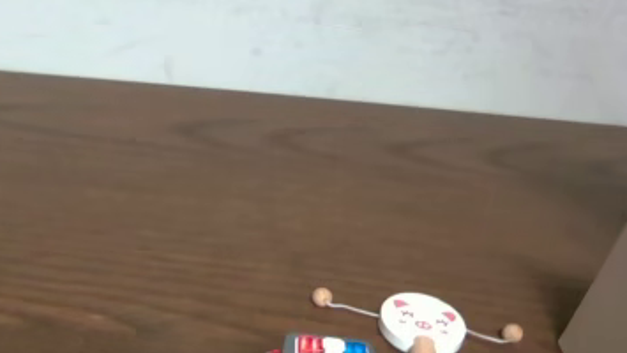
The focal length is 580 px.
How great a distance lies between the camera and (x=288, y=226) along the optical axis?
42.0 cm

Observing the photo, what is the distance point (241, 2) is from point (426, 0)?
179mm

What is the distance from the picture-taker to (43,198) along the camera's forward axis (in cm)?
40.0

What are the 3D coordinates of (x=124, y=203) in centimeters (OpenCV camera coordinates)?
(-14.0, 2.0, 41.2)

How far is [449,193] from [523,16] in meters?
0.221

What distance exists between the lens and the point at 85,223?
1.260ft

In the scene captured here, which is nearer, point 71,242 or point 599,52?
point 71,242

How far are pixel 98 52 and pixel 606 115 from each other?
1.803ft

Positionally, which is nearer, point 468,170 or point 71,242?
point 71,242

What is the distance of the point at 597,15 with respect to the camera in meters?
0.610

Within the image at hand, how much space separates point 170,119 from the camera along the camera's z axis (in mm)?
537

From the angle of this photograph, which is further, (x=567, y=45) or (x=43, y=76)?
(x=567, y=45)

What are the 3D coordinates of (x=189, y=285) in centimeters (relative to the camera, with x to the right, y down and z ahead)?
(-7.8, 6.8, 34.9)

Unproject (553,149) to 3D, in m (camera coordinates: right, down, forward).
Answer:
(0.236, -0.025, 0.602)

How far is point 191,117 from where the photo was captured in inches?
21.51

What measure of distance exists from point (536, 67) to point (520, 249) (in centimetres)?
26.5

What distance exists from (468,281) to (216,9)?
353 mm

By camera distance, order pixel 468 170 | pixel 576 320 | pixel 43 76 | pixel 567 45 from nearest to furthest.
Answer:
pixel 576 320
pixel 468 170
pixel 43 76
pixel 567 45

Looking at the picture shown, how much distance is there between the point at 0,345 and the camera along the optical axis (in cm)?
28.5

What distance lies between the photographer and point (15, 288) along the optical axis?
320 mm

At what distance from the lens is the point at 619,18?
613mm

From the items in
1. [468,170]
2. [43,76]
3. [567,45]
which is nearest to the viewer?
[468,170]

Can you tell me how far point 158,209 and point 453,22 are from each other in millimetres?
357
